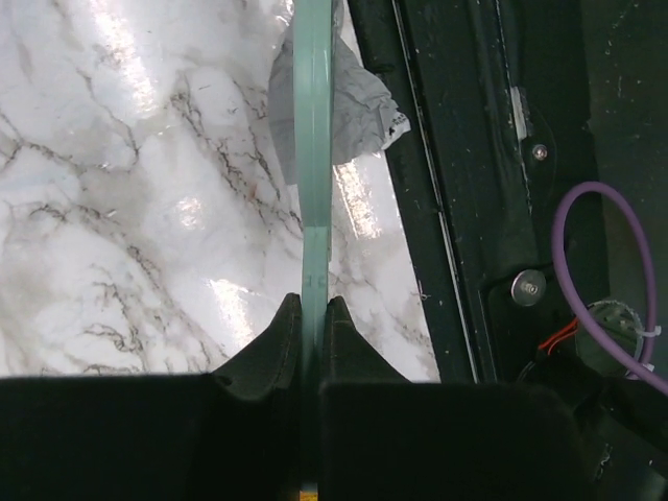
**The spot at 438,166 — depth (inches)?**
11.2 in

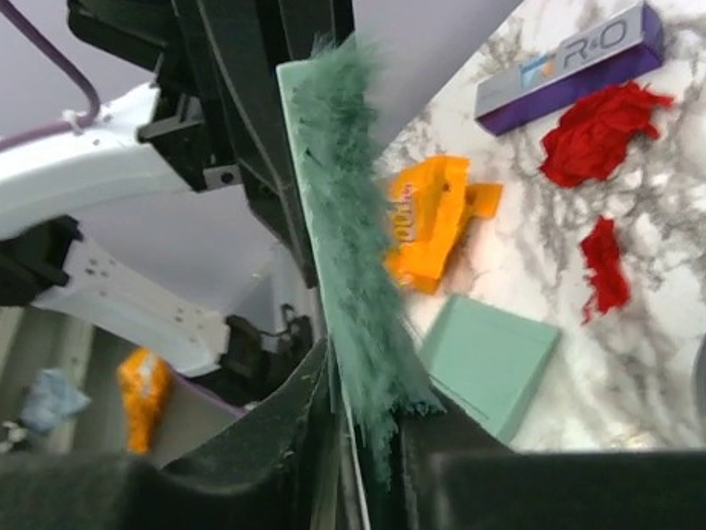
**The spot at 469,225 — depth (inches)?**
24.9 in

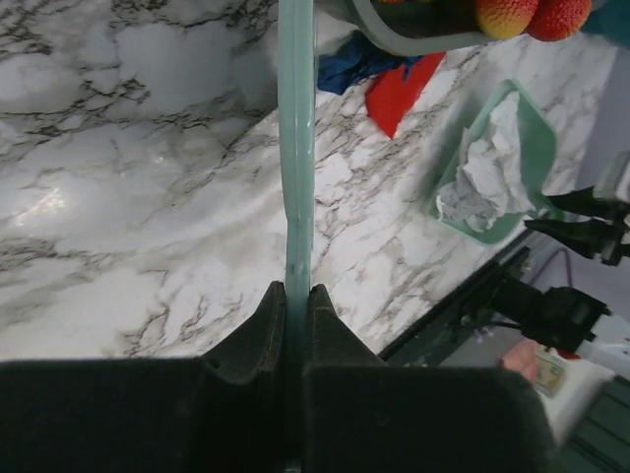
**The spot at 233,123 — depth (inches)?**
8.8 in

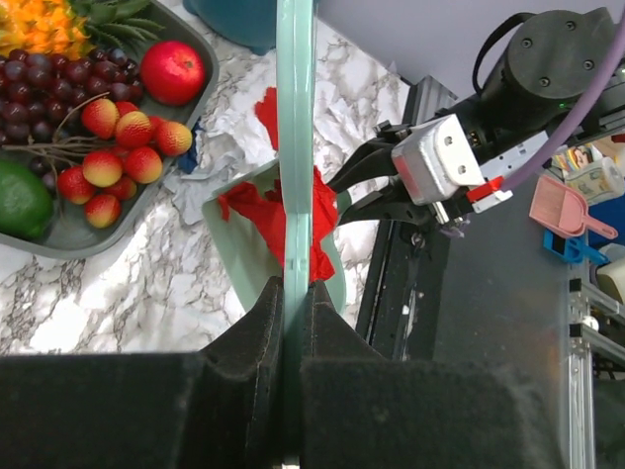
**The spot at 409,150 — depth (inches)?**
9.1 in

